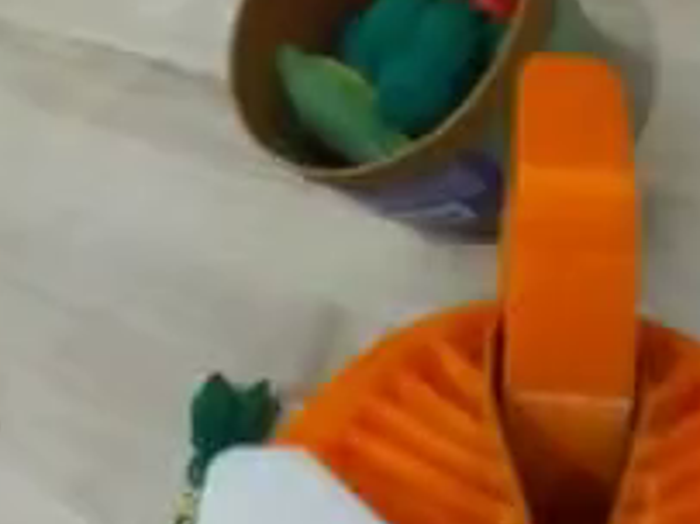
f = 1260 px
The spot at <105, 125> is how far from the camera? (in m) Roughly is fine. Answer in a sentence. The range from the camera to the spot at <105, 125> is 0.70 m.
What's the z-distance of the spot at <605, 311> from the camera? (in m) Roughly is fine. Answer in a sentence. In this image, the depth of the spot at <605, 311> is roughly 0.16 m.
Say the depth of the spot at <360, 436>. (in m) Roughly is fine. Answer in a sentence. The spot at <360, 436> appears at a camera distance of 0.15 m.
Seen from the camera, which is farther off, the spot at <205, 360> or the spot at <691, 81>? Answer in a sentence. Out of the spot at <205, 360> and the spot at <691, 81>, the one further from the camera is the spot at <205, 360>.
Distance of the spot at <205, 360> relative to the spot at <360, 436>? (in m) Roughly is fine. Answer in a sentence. The spot at <360, 436> and the spot at <205, 360> are 0.46 m apart.
